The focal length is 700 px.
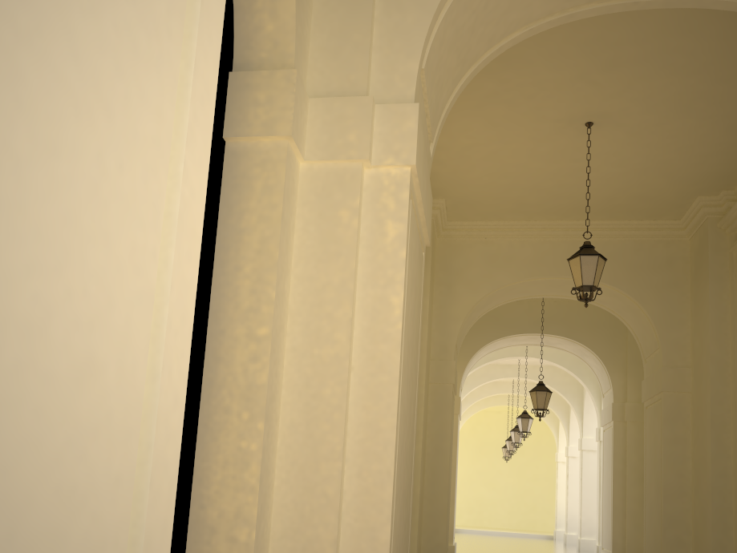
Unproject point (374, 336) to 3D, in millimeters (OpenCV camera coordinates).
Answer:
(40, 370, 4351)

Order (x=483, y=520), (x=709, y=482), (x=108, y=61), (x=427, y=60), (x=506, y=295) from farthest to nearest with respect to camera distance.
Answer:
1. (x=483, y=520)
2. (x=506, y=295)
3. (x=709, y=482)
4. (x=427, y=60)
5. (x=108, y=61)

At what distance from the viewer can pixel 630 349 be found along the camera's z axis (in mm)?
16663

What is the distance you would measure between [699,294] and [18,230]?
1270 cm

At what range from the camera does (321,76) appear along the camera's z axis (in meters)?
4.85

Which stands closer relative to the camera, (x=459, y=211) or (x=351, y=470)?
(x=351, y=470)

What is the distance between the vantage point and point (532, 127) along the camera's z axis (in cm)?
1011

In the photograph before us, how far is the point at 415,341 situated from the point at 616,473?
12.6m

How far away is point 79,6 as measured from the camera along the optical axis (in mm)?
893

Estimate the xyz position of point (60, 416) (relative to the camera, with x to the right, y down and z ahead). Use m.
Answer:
(-0.36, 0.16, 0.81)

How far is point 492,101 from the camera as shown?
956cm

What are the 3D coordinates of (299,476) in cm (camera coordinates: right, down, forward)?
(-41, 118, 405)

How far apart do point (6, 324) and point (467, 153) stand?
10501 mm

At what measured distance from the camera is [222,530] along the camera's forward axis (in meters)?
3.72

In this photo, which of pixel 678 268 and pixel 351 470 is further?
pixel 678 268

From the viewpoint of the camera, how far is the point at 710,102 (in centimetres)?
931

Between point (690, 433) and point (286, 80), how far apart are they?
33.4 feet

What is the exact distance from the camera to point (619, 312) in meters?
13.7

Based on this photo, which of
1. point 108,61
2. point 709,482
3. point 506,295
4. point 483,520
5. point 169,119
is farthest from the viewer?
point 483,520

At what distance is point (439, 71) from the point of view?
220 inches

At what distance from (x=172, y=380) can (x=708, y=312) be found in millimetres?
11838

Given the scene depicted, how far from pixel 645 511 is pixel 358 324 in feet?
34.5

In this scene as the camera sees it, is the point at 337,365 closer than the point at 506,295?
Yes
